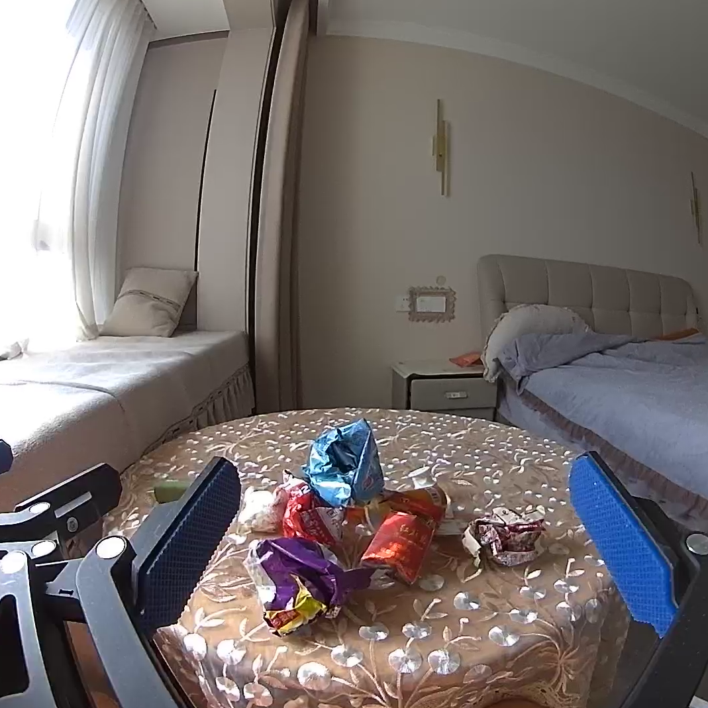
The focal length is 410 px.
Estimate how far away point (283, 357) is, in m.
1.79
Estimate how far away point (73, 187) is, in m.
1.09
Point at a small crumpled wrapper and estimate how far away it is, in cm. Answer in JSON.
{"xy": [505, 537], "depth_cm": 35.4}
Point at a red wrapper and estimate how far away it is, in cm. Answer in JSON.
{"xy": [309, 520], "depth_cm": 36.2}
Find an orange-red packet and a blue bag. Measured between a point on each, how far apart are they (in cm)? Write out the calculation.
Orange-red packet: at (397, 542), depth ~ 34.4 cm
Blue bag: at (342, 459), depth ~ 38.3 cm
Gap in the image plane ~ 8.8 cm
Depth gap = 38.3 - 34.4 = 3.9 cm
Distance = sqrt(gap in the image plane**2 + depth gap**2) = sqrt(8.8**2 + 3.9**2) = 9.6 cm
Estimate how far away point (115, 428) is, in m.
0.51
